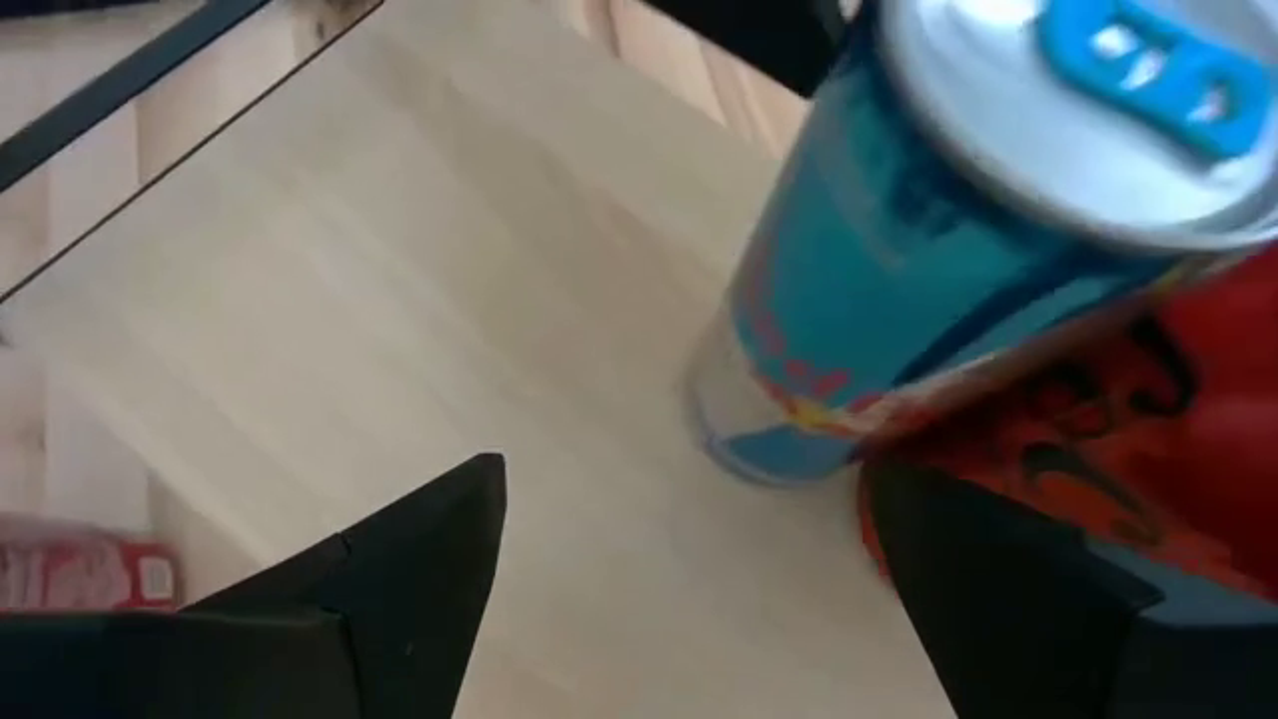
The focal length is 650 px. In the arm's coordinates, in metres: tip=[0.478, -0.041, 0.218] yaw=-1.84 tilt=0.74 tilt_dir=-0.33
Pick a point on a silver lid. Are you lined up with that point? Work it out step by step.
Silver lid: at (1059, 152)
Where the gripper would land if lowered vertically: (659, 534)
Error right in the picture ~ 0.031 m
Error up in the picture ~ 0.023 m
Picture right, in the arm's axes = (cos(yaw), sin(yaw)) = (cos(-1.84), sin(-1.84)) = (-0.266, -0.964)
Picture up, in the arm's axes = (-sin(yaw), cos(yaw)) = (0.964, -0.266)
Move = error right * picture right + error up * picture up = 0.031 * (-0.266, -0.964) + 0.023 * (0.964, -0.266) = (0.014, -0.036) m
Target = tip + move = (0.478, -0.041) + (0.014, -0.036) = (0.492, -0.077) m
Length of the move = sqrt(0.014**2 + (-0.036)**2) = 0.039 m
Lined up (within 0.02 m)? 0.039 >= 0.02, so no
